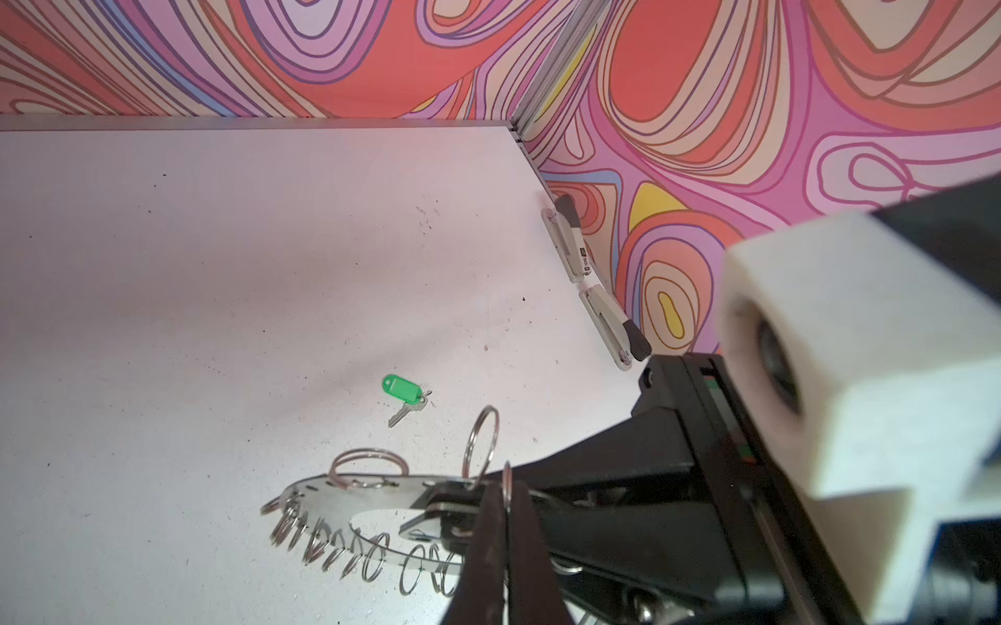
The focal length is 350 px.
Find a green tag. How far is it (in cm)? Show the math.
Position in the image: (398, 387)
Opposite edges: (382, 379), (420, 398)
Apparent size = √((420 - 382)² + (398 - 379)²) = 42 px
Actual size ≈ 4.9 cm
Distance from the camera = focal length × actual size / apparent size = 350 × 4.9 / 42 = 40.8 cm
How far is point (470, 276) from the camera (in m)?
0.545
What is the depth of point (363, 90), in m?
0.552
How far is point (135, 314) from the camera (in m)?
0.329
